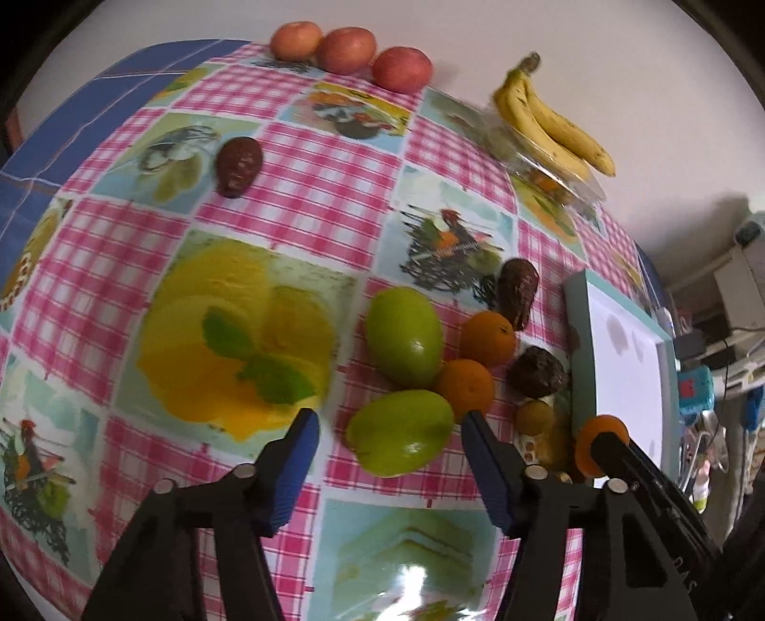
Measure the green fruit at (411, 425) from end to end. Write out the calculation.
Physical size ≈ 4.8 cm
Opposite edges: (357, 460), (448, 402)
Size in pixels = √((448 − 357)² + (460 − 402)²) = 108 px
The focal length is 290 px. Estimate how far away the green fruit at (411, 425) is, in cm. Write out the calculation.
Depth = focal length × physical size / size in pixels = 290 × 4.8 / 108 = 12.9 cm
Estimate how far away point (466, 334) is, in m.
0.172
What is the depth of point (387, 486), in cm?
14.1
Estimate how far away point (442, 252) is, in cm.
20.6
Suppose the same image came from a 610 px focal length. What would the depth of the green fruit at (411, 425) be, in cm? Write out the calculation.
Depth = focal length × physical size / size in pixels = 610 × 4.8 / 108 = 27.1 cm
